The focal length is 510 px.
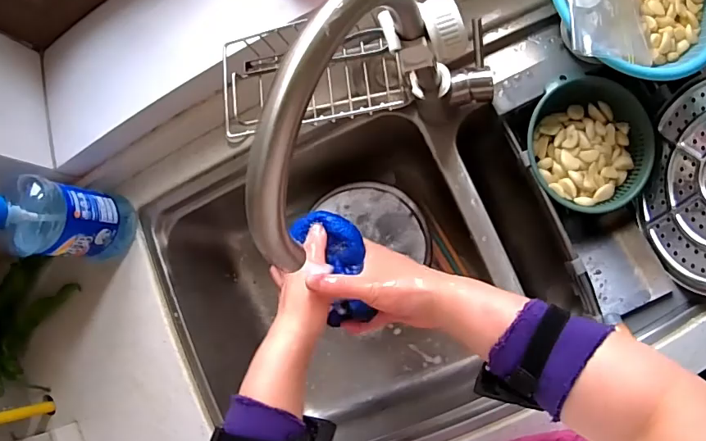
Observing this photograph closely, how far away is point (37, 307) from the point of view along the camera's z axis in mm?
686

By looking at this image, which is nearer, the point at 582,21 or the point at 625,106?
the point at 582,21

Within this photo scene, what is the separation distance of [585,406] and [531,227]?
18.14 inches

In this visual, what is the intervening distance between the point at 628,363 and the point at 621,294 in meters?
0.240

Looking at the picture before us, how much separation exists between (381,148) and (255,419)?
20.52 inches

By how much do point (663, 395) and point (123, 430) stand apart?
68.3 cm

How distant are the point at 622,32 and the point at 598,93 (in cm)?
12.0

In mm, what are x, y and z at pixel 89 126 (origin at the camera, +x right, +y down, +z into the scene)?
(-343, -118, 585)

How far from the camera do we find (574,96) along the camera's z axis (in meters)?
0.592

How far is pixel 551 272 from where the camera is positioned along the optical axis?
28.91 inches

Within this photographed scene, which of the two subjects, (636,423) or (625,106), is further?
(625,106)

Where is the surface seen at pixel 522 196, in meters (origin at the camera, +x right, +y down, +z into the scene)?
(0.273, -0.037, 0.782)

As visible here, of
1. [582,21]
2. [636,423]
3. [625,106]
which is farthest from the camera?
[625,106]

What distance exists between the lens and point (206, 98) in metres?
0.585

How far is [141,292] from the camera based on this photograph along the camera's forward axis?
2.136ft

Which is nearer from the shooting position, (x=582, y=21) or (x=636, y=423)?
(x=636, y=423)

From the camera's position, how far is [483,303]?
40.0cm

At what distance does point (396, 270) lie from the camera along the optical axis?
44.3cm

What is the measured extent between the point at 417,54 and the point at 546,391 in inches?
11.72

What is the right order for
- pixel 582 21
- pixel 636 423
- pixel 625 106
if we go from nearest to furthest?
pixel 636 423
pixel 582 21
pixel 625 106

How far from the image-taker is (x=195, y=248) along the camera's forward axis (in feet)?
2.336

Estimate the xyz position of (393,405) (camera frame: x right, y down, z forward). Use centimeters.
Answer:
(6.1, 28.1, 72.9)

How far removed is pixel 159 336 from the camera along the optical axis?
639mm
